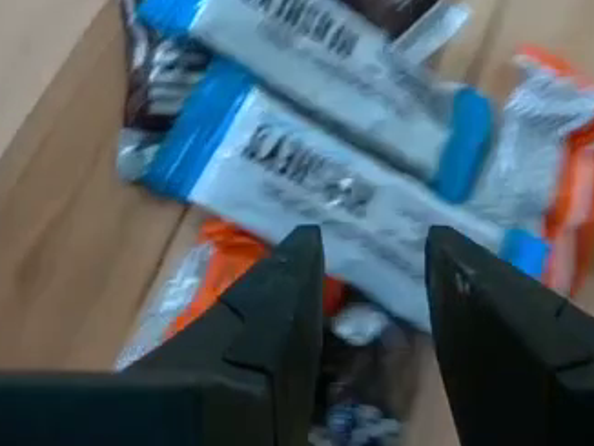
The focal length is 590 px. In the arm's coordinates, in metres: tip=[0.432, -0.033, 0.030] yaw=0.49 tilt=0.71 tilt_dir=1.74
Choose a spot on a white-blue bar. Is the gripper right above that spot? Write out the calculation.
White-blue bar: pixel (350, 201)
Spot straight below the gripper: (345, 272)
Offset right in the image: about 0.001 m
Offset up in the image: about 0.015 m
Image right, in the arm's axes = (cos(yaw), sin(yaw)) = (cos(0.49), sin(0.49)) = (0.882, 0.471)
Image up, in the arm's axes = (-sin(yaw), cos(yaw)) = (-0.471, 0.882)
Move = offset right * image right + offset up * image up = 0.001 * (0.882, 0.471) + 0.015 * (-0.471, 0.882) = (-0.006, 0.014) m
Target = tip + move = (0.432, -0.033) + (-0.006, 0.014) = (0.426, -0.019) m
Length of the move = sqrt((-0.006)^2 + 0.014^2) = 0.015 m
Lined up (within 0.02 m)? 0.015 < 0.02, so yes
